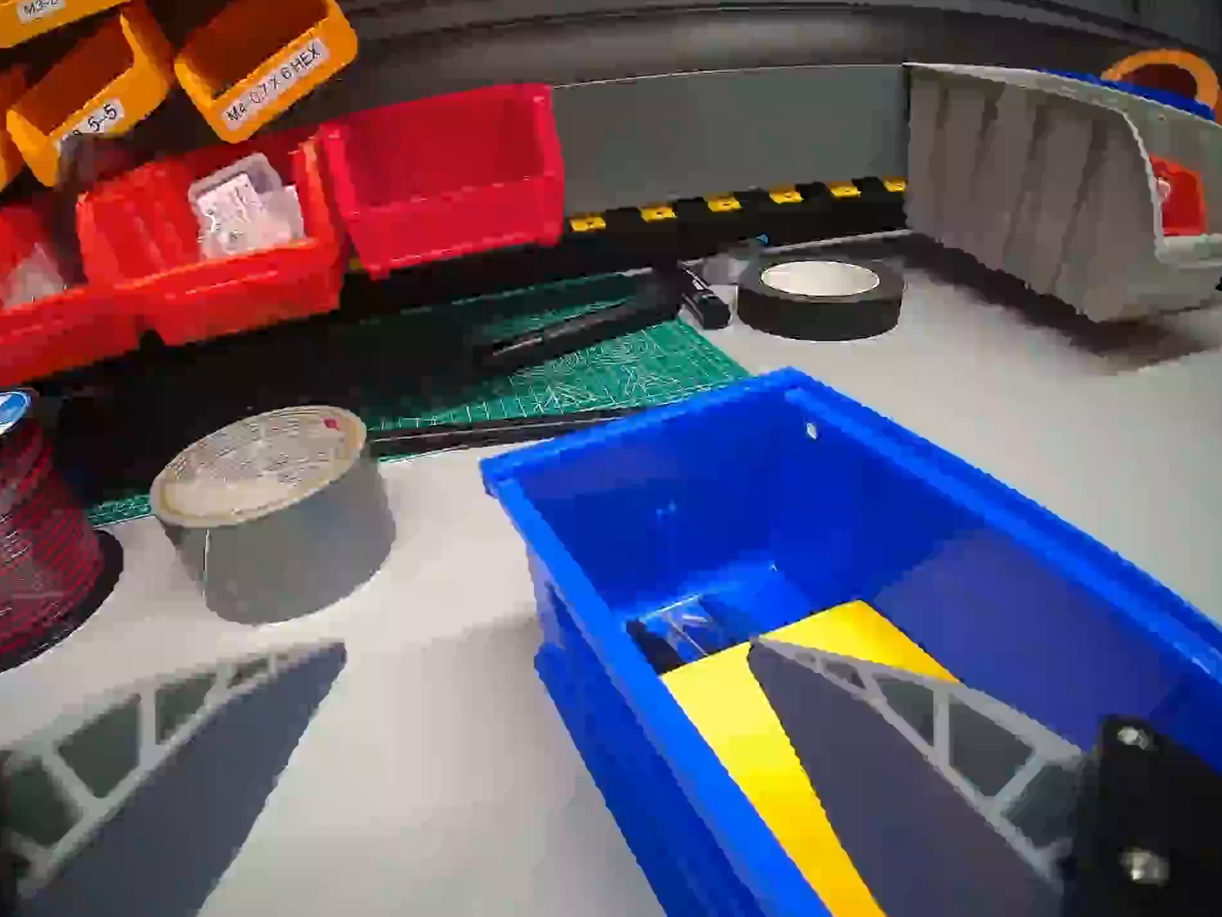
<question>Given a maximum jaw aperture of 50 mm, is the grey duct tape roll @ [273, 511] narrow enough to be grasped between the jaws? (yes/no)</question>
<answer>No.</answer>
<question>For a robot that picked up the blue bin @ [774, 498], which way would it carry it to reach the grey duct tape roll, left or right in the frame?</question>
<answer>left</answer>
